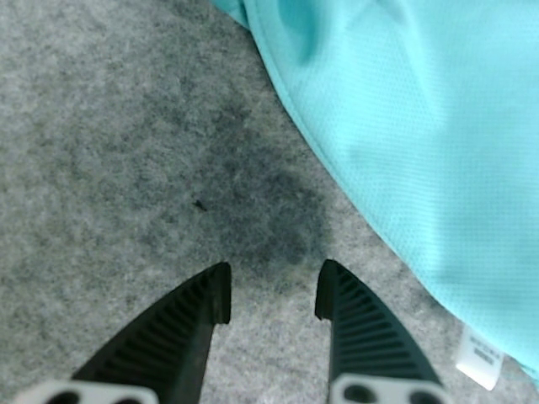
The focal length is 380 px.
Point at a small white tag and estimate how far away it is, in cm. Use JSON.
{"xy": [481, 358], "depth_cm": 13.9}
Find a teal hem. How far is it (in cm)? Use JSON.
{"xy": [333, 172], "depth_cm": 13.6}
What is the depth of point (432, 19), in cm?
14.1
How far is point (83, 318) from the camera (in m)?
0.13
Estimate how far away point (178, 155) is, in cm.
13.3
